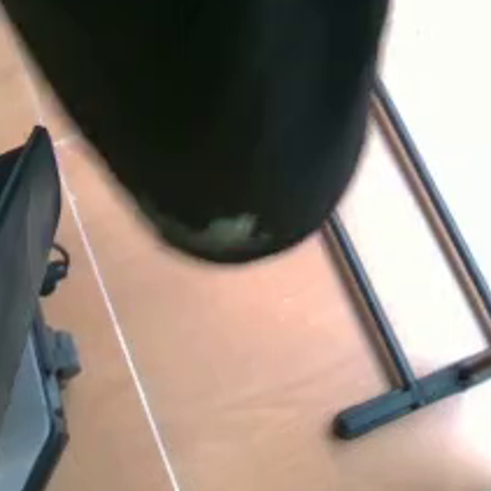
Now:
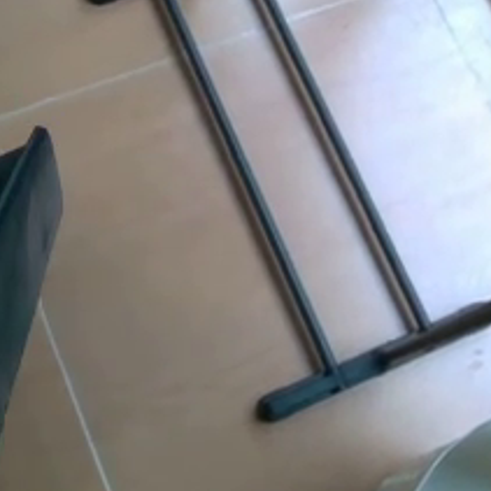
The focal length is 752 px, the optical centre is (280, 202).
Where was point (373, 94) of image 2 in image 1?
[447, 100]
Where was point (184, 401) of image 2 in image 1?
[259, 417]
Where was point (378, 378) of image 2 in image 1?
[459, 394]
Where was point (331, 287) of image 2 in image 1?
[408, 300]
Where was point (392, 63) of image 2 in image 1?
[466, 69]
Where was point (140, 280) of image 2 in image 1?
[213, 294]
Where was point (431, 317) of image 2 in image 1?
out of view
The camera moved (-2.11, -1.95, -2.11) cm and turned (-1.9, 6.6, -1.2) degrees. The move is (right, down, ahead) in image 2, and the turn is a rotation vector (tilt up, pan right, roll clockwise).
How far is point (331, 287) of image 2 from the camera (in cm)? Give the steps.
Same point in image 1: (408, 300)
Lens distortion: small
Corrected for the turn = (408, 300) rotated by (1.9, -6.6, 1.2) degrees = (318, 275)
Disparity in x = 318 - 331 = -13 px
Pixels from centre = 318 - 280 = 38 px
Depth = (focal length · move right - pixels from centre · move ahead) / disparity = (752 · (-2.11) - 38 · (-2.11)) / (-13) = (-1586.72 - (-80.18)) / (-13) = -1506.54 / (-13) = 115.9 cm
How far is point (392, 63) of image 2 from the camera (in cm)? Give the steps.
Same point in image 1: (466, 69)
Lens distortion: small
Corrected for the turn = (466, 69) rotated by (1.9, -6.6, 1.2) degrees = (380, 49)
Disparity in y = 49 - 63 = -14 px
Pixels from centre = 49 - 202 = -153 px
Depth = (focal length · move down - pixels from centre · move ahead) / disparity = (752 · (-1.95) - (-153) · (-2.11)) / (-14) = (-1466.4 - 322.83) / (-14) = -1789.23 / (-14) = 127.8 cm
